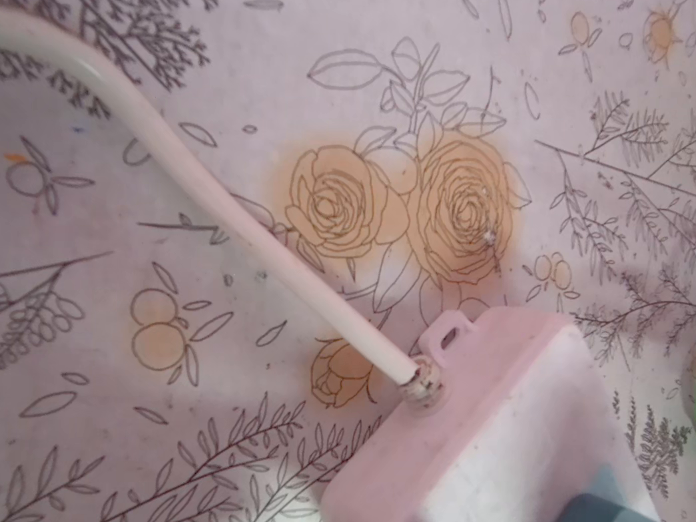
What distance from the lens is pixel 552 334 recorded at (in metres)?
0.108

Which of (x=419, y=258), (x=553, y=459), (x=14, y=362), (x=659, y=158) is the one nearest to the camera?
(x=14, y=362)

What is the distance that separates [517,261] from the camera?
14.4 centimetres

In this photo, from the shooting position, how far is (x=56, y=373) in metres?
0.089

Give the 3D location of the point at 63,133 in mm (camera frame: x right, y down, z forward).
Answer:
(-53, -22, 92)

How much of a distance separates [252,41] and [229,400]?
76 millimetres

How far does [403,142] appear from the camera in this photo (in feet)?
0.412

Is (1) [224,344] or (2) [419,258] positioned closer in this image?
(1) [224,344]

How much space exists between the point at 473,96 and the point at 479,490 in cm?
10.2

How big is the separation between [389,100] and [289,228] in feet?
0.141

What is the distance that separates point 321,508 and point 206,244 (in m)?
0.066

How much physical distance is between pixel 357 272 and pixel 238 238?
0.033 metres

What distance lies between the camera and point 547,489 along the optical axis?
0.106 m

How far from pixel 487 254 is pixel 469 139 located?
0.032 metres

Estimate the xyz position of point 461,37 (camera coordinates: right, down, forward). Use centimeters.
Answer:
(3.3, -5.8, 13.5)

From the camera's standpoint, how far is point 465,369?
112 mm

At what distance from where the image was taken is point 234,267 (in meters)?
0.104

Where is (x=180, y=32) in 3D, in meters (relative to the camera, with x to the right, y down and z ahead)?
(-0.034, -0.043, 0.102)

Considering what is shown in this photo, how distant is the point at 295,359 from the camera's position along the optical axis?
110 mm

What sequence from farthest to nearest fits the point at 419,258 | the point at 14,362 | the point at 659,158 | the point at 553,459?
the point at 659,158 > the point at 419,258 > the point at 553,459 > the point at 14,362

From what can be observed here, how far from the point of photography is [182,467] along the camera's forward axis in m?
0.098

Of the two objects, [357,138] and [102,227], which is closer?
[102,227]
